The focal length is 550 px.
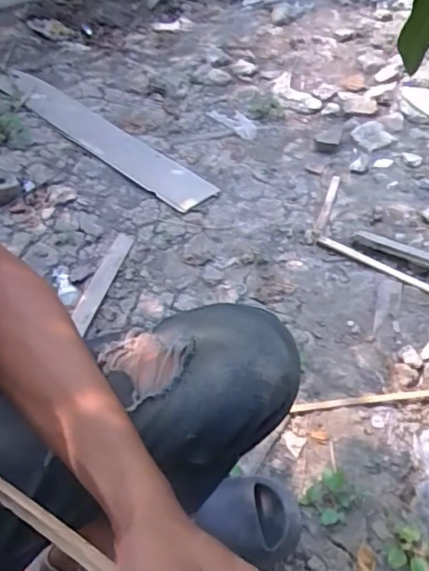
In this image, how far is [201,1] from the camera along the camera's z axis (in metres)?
1.925

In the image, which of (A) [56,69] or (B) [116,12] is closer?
(A) [56,69]

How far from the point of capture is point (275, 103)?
1.512m

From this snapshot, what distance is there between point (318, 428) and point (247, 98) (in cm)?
98.4

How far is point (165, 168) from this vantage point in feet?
4.378

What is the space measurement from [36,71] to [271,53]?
70.5 centimetres

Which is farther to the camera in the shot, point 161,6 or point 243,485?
point 161,6

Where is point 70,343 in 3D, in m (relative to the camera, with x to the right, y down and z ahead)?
(-0.109, 0.044, 0.423)

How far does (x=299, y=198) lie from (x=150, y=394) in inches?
36.76

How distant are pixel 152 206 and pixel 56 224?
0.214 meters

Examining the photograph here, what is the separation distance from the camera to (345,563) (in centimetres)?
78.5

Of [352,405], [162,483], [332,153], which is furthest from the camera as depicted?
[332,153]

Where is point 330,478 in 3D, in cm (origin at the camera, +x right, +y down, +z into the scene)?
(17.8, 29.7, 85.0)

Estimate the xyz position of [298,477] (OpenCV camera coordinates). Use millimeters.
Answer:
(130, 299, 859)

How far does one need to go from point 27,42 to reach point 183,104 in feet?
2.218

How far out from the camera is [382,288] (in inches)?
43.51

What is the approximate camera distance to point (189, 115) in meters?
1.488

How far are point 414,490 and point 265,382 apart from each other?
554 millimetres

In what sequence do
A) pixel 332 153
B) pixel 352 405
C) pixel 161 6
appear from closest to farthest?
1. pixel 352 405
2. pixel 332 153
3. pixel 161 6

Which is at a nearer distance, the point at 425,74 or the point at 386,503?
the point at 386,503

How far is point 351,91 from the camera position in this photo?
4.926 feet

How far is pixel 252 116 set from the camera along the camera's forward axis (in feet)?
4.876

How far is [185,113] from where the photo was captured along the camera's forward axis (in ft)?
4.909
